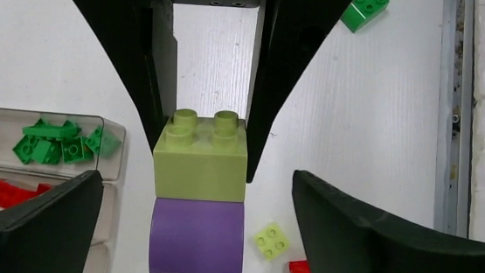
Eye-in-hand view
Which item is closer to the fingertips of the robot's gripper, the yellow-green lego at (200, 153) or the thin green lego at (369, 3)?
the yellow-green lego
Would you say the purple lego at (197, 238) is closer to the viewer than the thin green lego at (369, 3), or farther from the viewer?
closer
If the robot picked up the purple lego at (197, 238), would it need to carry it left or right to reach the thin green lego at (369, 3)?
right
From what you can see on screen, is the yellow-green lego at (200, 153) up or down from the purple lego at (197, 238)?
up
